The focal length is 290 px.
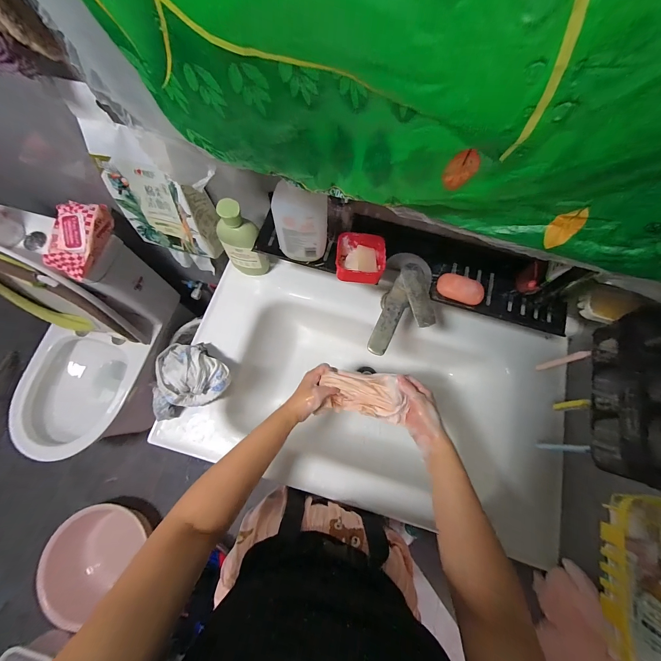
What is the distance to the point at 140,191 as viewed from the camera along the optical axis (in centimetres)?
58.4

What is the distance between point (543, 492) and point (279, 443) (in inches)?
20.90

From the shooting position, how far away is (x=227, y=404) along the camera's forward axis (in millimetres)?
627

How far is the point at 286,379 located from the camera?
0.77 meters

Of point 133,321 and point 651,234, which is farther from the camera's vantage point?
point 133,321

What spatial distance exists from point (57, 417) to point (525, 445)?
147.5cm

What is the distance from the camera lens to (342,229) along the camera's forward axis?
20.92 inches

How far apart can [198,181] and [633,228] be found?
0.45m

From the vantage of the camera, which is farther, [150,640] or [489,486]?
[489,486]

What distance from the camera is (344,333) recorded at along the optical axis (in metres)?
0.82

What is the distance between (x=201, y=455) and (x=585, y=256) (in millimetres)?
670

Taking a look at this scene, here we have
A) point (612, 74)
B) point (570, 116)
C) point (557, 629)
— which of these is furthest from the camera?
point (557, 629)

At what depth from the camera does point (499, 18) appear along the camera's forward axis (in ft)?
0.43

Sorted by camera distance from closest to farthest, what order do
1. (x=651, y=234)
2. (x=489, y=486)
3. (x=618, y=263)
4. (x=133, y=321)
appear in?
(x=651, y=234), (x=618, y=263), (x=489, y=486), (x=133, y=321)

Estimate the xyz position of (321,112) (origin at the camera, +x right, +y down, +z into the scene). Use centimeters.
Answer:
(-0.7, -15.4, 20.5)

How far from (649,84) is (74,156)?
1156mm

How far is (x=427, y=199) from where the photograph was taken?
26.7 centimetres

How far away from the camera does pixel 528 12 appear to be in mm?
128

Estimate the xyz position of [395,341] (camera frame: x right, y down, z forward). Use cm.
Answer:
(18.0, 3.1, 80.1)

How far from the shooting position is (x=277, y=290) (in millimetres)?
733

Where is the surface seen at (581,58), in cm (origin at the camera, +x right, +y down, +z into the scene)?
(12.0, -13.0, 13.9)

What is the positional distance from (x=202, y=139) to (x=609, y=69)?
0.27 metres

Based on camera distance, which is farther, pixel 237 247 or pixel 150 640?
pixel 237 247
